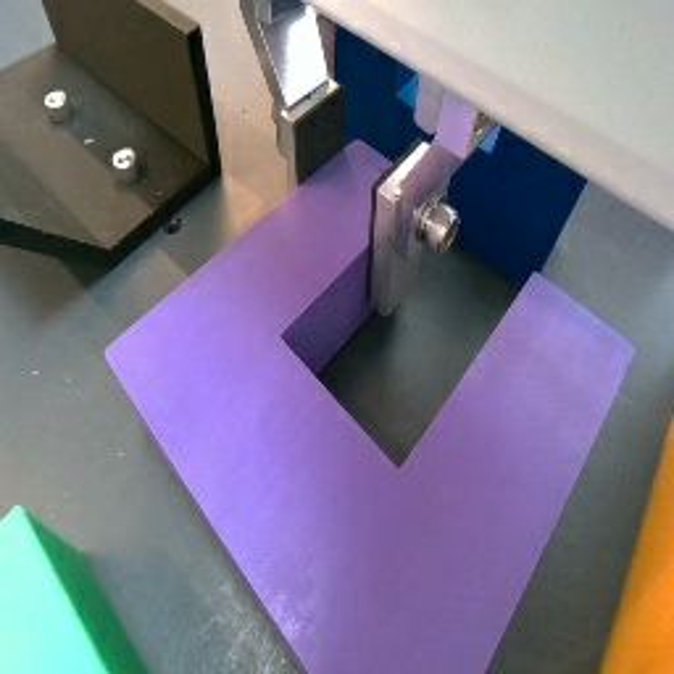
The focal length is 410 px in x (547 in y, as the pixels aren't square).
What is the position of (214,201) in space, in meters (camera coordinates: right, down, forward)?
(-0.050, -0.044, 0.177)

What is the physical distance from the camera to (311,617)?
8.7 centimetres

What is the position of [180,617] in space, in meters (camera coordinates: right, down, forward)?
(-0.039, 0.055, 0.107)

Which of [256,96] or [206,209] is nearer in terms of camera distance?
[206,209]

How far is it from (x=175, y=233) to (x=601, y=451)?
0.547 feet

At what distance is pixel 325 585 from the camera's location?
9.0cm

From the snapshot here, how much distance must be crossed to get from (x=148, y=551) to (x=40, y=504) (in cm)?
3.5

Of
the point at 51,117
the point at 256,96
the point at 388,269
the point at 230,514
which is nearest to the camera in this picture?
the point at 230,514

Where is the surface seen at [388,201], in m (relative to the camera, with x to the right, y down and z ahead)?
(0.017, -0.029, 0.118)

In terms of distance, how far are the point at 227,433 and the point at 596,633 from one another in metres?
0.11

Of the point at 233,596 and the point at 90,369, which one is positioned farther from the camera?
the point at 90,369

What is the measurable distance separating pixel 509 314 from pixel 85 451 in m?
0.13

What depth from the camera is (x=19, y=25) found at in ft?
0.77

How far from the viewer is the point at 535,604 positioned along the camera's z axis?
0.11 metres

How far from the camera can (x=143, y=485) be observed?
0.398 ft

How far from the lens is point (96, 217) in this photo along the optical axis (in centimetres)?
16.0

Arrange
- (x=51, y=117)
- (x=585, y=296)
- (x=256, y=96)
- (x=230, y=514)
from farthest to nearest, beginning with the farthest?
(x=256, y=96) → (x=51, y=117) → (x=585, y=296) → (x=230, y=514)

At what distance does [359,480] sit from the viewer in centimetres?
10.1

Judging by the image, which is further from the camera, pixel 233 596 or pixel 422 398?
pixel 422 398

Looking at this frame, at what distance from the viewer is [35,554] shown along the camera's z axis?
8.4 centimetres

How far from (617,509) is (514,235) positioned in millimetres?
75

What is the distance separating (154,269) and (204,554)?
85 mm

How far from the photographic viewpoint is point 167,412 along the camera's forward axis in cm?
11.0
